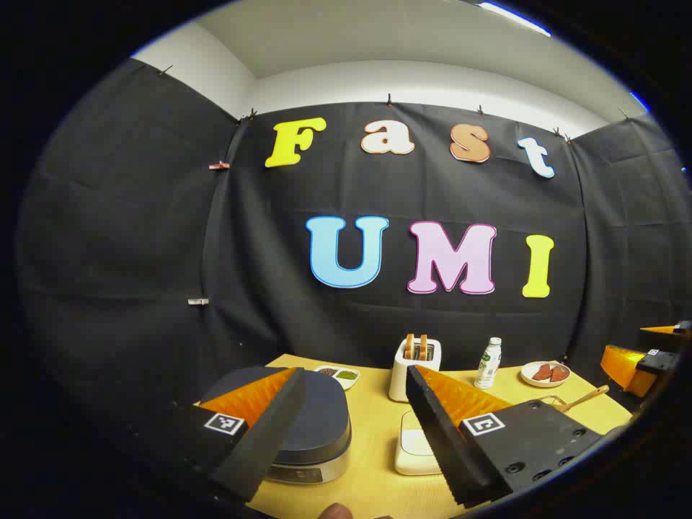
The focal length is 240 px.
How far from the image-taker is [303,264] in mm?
924

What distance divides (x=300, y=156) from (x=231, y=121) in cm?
57.6

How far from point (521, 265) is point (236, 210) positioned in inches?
49.55

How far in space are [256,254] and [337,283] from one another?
1.236ft

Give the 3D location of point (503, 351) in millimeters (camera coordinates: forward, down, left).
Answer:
(706, 426, -635)

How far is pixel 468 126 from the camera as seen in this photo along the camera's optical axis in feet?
2.622

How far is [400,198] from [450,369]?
2.700 feet

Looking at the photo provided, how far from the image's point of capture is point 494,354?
20.56 inches

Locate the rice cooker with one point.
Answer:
(314,425)

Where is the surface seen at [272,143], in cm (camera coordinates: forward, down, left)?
(99.4, -66.5, 38.2)

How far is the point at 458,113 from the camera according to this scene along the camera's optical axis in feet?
2.670

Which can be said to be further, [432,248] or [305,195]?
[305,195]

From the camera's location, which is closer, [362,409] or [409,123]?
[362,409]

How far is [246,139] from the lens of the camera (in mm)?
1014

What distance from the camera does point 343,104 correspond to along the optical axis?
0.965 meters

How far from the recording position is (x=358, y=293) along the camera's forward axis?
880mm

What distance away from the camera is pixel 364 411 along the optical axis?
0.496 meters
